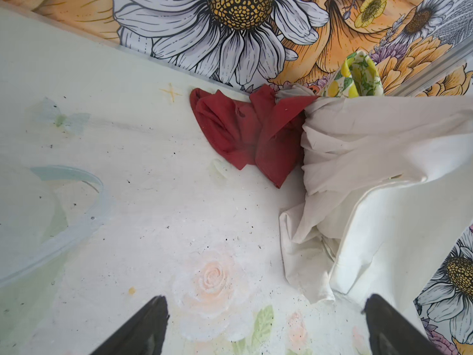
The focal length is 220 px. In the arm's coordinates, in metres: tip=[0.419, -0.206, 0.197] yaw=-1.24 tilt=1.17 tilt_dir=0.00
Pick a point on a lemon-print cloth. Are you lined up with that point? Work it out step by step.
Lemon-print cloth: pixel (355, 81)
Spot straight below the gripper: (152, 328)
Offset right in the image ≈ 0.151 m
Offset up in the image ≈ 0.283 m
Image right, in the arm's axes = (cos(yaw), sin(yaw)) = (cos(-1.24), sin(-1.24)) = (0.325, -0.946)
Image up, in the arm's axes = (-sin(yaw), cos(yaw)) = (0.946, 0.325)
Move = offset right × image right + offset up × image up = 0.151 × (0.325, -0.946) + 0.283 × (0.946, 0.325) = (0.317, -0.051) m
New position = tip + move = (0.419, -0.206) + (0.317, -0.051) = (0.736, -0.257) m
Length of the move = √(0.317² + (-0.051)²) = 0.321 m
Lined up (within 0.02 m)? 0.321 ≥ 0.02, so no
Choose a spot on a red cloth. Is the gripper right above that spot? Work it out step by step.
Red cloth: pixel (253, 133)
Spot straight below the gripper: (152, 328)
Offset right in the image ≈ 0.077 m
Offset up in the image ≈ 0.264 m
Image right, in the arm's axes = (cos(yaw), sin(yaw)) = (cos(-1.24), sin(-1.24)) = (0.325, -0.946)
Image up, in the arm's axes = (-sin(yaw), cos(yaw)) = (0.946, 0.325)
Move = offset right × image right + offset up × image up = 0.077 × (0.325, -0.946) + 0.264 × (0.946, 0.325) = (0.275, 0.013) m
New position = tip + move = (0.419, -0.206) + (0.275, 0.013) = (0.694, -0.193) m
Length of the move = √(0.275² + 0.013²) = 0.275 m
Lined up (within 0.02 m)? 0.275 ≥ 0.02, so no
